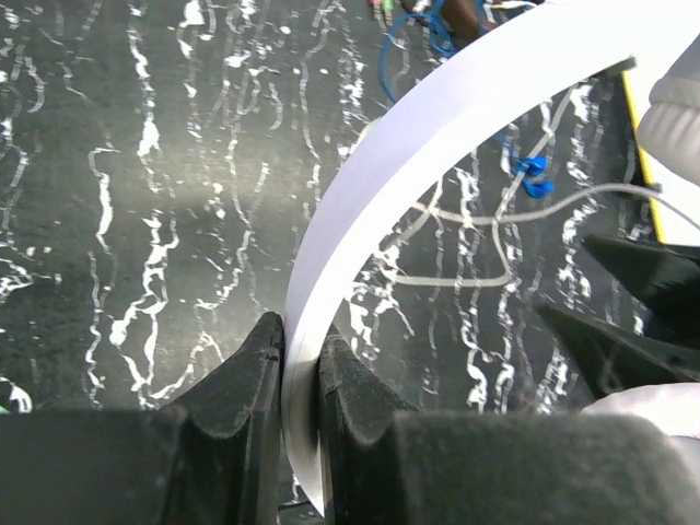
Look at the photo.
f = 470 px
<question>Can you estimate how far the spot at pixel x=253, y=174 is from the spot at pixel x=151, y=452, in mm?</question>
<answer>401 millimetres.</answer>
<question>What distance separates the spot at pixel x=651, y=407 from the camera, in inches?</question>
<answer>7.2 inches.</answer>
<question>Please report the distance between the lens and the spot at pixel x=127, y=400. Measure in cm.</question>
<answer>38.3 centimetres.</answer>
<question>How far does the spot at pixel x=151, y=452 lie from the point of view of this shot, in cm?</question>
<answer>3.1 centimetres.</answer>
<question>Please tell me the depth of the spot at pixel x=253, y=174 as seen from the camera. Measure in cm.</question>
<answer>41.4 centimetres.</answer>
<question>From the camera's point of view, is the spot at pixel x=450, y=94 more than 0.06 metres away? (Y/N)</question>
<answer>Y.</answer>
